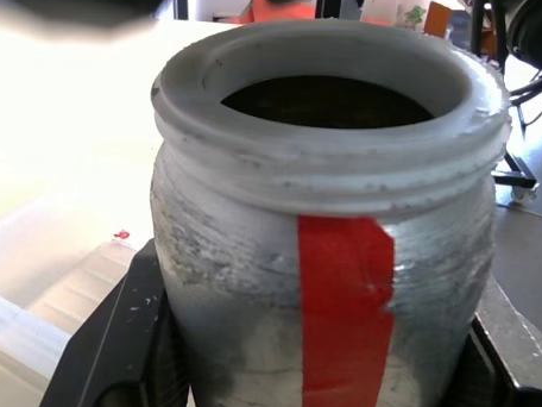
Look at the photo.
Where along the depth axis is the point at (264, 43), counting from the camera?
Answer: I'd say 6.6 centimetres.
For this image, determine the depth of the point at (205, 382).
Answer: Roughly 6.8 centimetres from the viewpoint.
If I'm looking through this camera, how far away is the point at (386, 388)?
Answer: Around 6.0 centimetres.
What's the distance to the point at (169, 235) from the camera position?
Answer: Around 6.0 centimetres.
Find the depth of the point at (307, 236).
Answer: Maybe 5.2 centimetres.
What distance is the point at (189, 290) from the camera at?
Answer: It's roughly 6.0 centimetres from the lens.
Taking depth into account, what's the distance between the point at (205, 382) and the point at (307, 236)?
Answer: Estimated: 3.1 centimetres.
